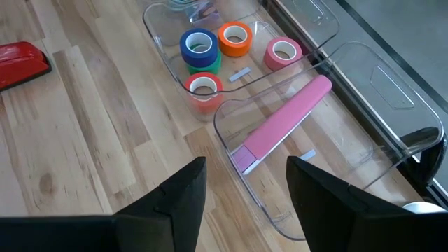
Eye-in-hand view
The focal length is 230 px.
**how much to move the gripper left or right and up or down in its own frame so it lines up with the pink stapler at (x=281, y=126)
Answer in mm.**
60 mm right, then 50 mm down

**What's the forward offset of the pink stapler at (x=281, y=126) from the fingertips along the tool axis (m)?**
~0.187 m

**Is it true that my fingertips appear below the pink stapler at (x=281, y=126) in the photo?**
yes

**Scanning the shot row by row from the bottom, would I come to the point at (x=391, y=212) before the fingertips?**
yes

